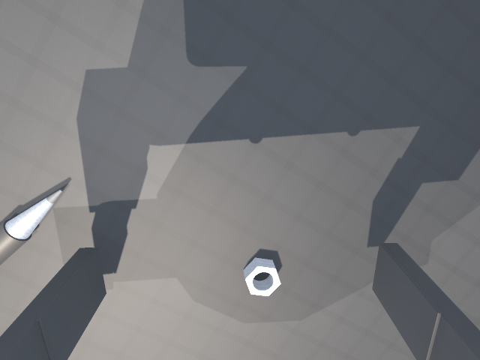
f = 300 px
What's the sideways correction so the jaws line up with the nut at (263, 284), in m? right: 0.010 m
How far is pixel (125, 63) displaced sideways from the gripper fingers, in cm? left: 3.8 cm
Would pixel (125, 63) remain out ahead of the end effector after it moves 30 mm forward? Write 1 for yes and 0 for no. 0
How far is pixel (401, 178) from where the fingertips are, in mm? 74 mm
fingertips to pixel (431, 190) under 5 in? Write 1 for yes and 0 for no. 1
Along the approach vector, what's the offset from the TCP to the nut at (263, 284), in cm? 0.9 cm
